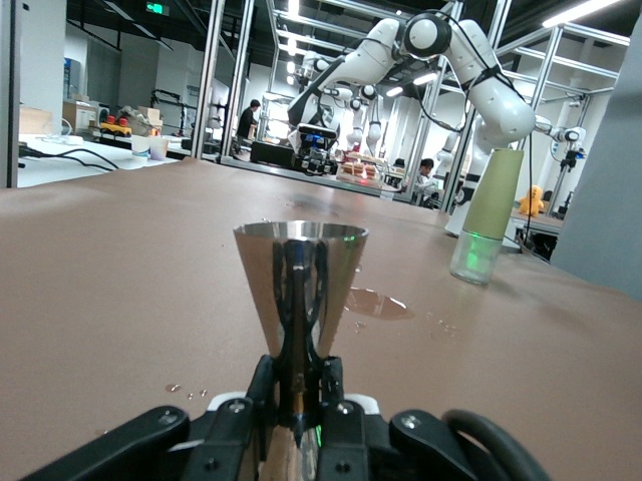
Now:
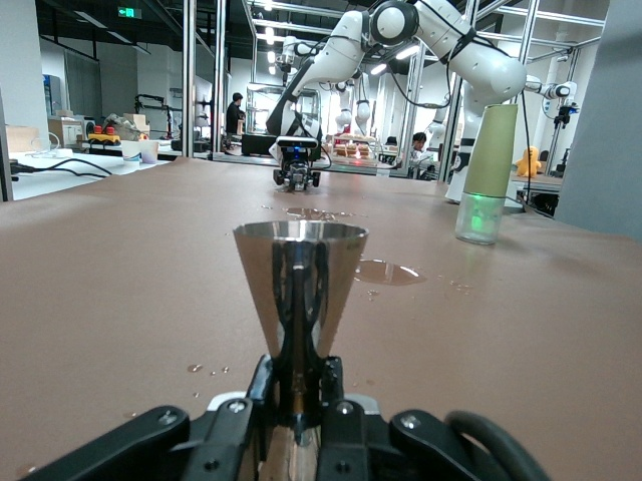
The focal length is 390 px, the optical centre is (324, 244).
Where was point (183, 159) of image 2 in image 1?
[191, 160]
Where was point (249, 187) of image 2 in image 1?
[252, 197]
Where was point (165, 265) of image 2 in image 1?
[158, 272]
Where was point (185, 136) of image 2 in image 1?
[196, 136]
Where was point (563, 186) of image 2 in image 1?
[562, 231]
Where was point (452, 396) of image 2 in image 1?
hidden
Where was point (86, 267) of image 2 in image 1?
[80, 266]
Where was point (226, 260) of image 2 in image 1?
[219, 273]
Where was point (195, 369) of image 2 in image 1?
[173, 389]
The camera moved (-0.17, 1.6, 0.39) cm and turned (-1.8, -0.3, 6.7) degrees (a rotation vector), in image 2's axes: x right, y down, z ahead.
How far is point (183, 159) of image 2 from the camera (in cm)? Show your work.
Match in image 1: (191, 160)
Lens distortion: small
Without the rotation = (191, 160) rotated by (1.8, 0.3, -6.7) degrees = (183, 163)
Disparity in y = 163 - 159 = 4 px, too small to triangulate
Depth ≈ 161.1 cm
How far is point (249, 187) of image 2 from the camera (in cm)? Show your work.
Match in image 1: (252, 197)
Lens distortion: small
Without the rotation = (252, 197) rotated by (1.8, 0.3, -6.7) degrees = (248, 193)
Disparity in y = 193 - 187 = 6 px, too small to triangulate
Depth ≈ 104.8 cm
